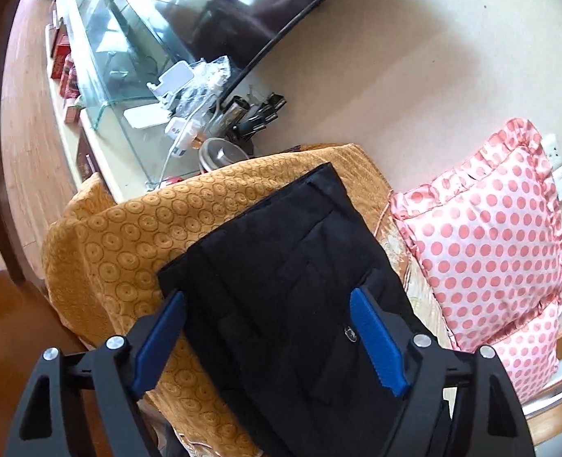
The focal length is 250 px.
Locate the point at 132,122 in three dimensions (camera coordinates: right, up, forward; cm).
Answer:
(-32.0, 23.1, 44.1)

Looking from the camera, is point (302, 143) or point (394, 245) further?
point (302, 143)

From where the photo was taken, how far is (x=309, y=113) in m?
0.624

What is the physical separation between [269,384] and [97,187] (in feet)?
0.581

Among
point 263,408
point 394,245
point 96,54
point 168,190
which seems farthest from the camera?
point 96,54

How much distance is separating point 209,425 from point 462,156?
657 mm

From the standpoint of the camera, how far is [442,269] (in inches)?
17.77

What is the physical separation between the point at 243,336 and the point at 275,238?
0.217 ft

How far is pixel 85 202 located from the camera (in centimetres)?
12.9

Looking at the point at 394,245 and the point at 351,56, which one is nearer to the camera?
the point at 394,245

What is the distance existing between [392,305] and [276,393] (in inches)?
5.82

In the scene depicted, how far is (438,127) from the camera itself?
47.8 centimetres

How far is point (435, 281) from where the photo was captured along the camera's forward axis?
465 millimetres

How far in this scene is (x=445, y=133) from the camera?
474mm

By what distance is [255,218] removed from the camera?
153 millimetres

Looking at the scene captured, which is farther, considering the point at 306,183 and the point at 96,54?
the point at 96,54

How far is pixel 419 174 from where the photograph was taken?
0.539 meters

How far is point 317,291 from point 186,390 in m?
0.097

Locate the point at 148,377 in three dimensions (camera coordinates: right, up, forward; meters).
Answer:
(-0.043, -0.049, 0.063)

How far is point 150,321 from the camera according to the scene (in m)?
0.082

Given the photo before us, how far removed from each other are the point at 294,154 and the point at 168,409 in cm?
27.3

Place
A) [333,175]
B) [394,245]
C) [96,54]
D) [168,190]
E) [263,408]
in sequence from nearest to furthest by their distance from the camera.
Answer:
1. [263,408]
2. [168,190]
3. [333,175]
4. [394,245]
5. [96,54]

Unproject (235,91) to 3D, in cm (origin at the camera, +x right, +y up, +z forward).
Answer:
(-12.3, 37.8, 61.4)
